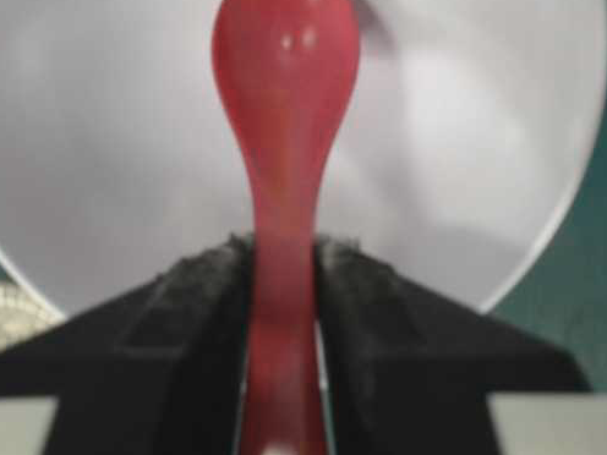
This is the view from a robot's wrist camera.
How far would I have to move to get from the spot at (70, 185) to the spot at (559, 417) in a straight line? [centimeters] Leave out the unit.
16.2
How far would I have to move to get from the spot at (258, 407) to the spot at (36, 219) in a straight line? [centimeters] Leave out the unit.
8.4
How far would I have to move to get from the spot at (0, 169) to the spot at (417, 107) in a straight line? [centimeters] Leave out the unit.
11.4
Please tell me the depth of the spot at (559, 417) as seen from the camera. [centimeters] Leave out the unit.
7.8
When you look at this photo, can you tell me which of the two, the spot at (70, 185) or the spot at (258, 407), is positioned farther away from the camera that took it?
spot at (70, 185)
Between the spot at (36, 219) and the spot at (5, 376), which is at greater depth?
spot at (36, 219)
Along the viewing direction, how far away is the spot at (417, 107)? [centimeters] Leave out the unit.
22.6
